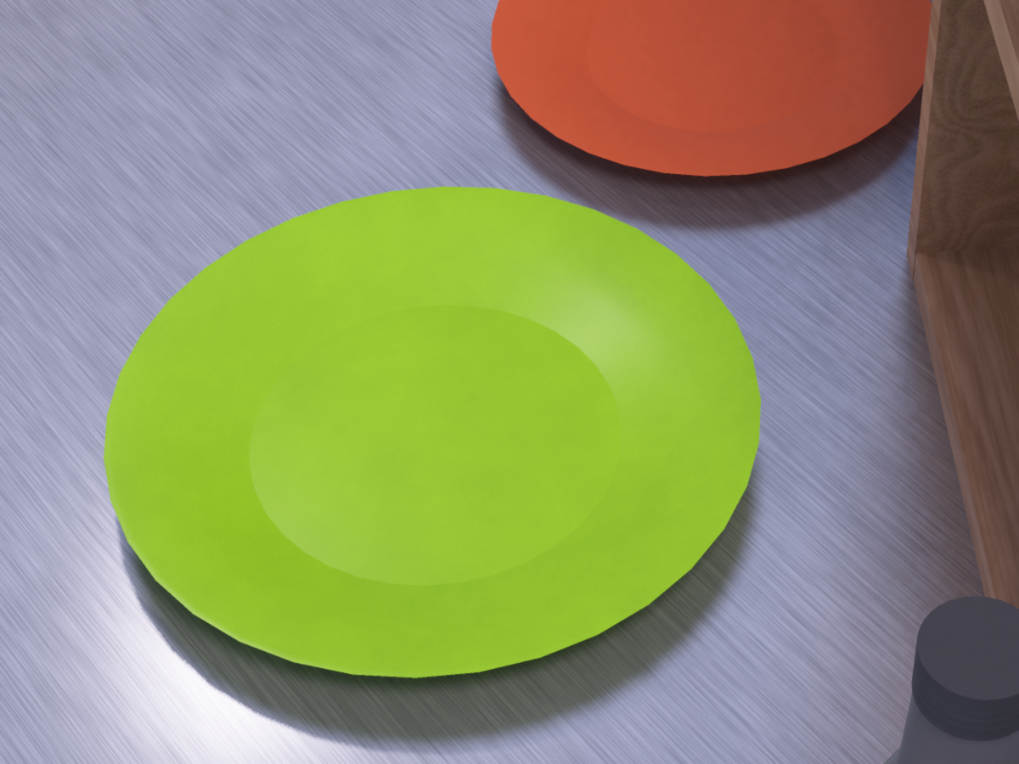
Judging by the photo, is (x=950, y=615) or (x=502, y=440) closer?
(x=950, y=615)

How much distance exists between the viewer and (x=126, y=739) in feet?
2.617

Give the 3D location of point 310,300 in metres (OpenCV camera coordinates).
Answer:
(-0.083, -0.034, 0.931)

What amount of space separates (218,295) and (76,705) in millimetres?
195

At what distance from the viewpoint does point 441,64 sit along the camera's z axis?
104.7 cm

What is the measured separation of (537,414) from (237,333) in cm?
13.1

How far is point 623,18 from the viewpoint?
3.467 feet

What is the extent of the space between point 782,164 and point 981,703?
0.477 m

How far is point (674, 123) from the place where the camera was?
1.003 meters

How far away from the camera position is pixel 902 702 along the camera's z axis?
789mm

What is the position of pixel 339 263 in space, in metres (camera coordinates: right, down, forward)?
(-0.072, -0.050, 0.940)

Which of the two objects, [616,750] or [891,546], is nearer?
[616,750]

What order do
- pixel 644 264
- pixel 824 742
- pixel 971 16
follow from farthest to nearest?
pixel 644 264 > pixel 971 16 > pixel 824 742

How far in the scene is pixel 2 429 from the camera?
904 millimetres

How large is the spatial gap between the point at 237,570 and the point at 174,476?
0.180 feet

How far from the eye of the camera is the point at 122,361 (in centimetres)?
92.7

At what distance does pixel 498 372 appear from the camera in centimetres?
90.4
